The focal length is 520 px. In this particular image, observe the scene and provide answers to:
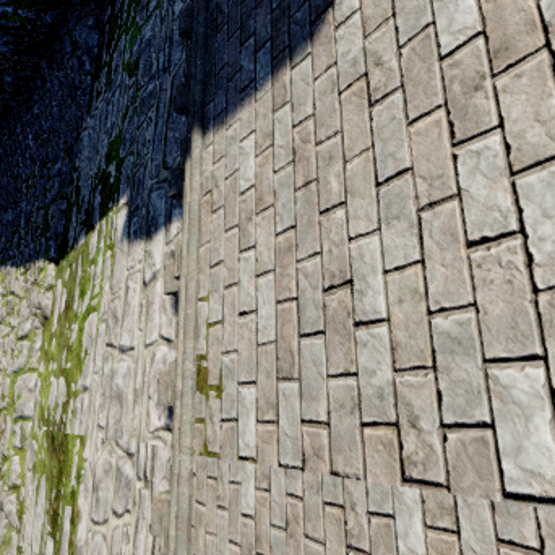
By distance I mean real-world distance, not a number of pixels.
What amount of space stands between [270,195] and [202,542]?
200 centimetres

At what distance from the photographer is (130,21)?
8.35 m

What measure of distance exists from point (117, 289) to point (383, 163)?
5.12m

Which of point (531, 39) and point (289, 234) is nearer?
point (531, 39)

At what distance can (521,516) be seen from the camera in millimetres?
1635

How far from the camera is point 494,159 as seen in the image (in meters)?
1.84

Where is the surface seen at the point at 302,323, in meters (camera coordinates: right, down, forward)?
(0.10, 0.21, 2.55)

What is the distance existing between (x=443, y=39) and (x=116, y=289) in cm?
551

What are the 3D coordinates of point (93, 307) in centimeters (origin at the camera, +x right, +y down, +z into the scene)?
(-277, 44, 749)

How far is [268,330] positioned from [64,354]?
22.6ft

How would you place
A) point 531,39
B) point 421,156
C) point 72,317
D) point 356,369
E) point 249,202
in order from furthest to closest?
1. point 72,317
2. point 249,202
3. point 356,369
4. point 421,156
5. point 531,39

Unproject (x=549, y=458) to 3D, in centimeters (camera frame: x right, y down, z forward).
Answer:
(73, 49, 159)

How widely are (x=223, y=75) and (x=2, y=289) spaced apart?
35.6 feet

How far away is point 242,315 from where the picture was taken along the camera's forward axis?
301 centimetres

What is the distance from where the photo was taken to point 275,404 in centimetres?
264

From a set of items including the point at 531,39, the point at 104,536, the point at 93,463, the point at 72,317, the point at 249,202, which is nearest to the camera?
the point at 531,39

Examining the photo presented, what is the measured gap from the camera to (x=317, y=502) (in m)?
2.31

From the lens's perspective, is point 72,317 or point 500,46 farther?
point 72,317

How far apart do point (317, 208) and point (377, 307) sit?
0.64 metres

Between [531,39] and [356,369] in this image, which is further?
[356,369]

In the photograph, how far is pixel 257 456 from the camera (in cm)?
270

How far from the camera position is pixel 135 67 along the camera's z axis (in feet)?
25.0

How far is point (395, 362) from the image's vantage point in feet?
6.79
